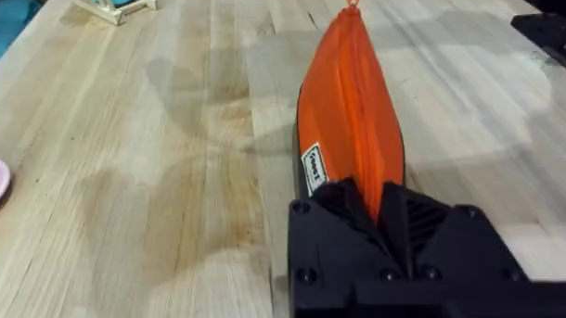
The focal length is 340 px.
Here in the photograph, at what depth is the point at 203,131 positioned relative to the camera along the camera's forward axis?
1.103 feet

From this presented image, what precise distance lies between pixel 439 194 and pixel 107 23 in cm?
50.3

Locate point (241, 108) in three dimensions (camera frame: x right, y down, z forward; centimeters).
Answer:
(-4.4, -5.3, 36.0)

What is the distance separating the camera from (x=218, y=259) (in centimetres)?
24.3

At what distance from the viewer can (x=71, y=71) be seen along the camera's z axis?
0.41 metres

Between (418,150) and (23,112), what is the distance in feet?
1.34

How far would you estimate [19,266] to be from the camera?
0.24 m

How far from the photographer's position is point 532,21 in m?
0.47

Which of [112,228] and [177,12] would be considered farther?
[177,12]

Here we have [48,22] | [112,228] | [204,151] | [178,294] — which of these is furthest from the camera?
[48,22]

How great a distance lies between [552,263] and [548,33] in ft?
1.17

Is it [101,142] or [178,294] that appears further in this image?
[101,142]

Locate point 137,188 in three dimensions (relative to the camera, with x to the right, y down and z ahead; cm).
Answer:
(-12.4, 2.5, 28.8)

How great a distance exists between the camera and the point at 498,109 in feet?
1.17

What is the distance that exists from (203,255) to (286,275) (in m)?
0.06

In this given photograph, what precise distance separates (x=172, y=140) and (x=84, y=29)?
0.969 ft

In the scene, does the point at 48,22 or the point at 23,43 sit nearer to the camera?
the point at 23,43

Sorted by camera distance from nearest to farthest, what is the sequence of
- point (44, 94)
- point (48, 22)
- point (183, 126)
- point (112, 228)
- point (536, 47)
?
point (112, 228)
point (183, 126)
point (44, 94)
point (536, 47)
point (48, 22)

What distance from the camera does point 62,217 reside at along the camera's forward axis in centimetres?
26.9

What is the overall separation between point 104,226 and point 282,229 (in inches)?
5.46

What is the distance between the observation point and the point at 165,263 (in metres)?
0.24

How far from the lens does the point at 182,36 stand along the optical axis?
1.548 ft

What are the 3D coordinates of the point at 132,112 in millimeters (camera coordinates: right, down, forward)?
(-160, -49, 358)
